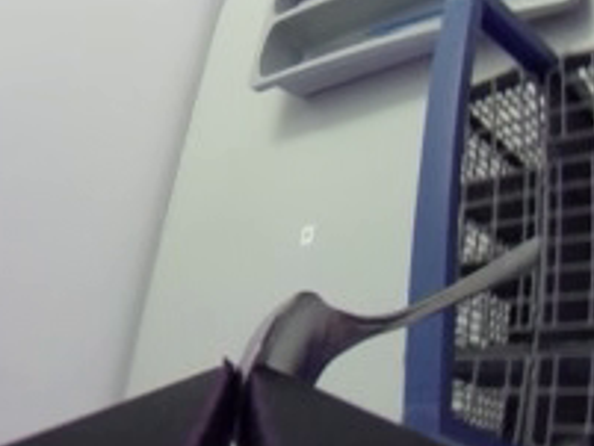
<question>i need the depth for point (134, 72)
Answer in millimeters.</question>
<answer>854 millimeters</answer>
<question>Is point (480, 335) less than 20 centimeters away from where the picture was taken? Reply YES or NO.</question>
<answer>NO</answer>
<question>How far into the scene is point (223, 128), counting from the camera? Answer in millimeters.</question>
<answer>822 millimeters</answer>
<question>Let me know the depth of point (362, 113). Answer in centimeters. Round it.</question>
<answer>65 centimeters</answer>
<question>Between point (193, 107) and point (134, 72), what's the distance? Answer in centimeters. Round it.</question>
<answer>10 centimeters</answer>
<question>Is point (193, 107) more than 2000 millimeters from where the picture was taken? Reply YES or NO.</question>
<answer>NO</answer>
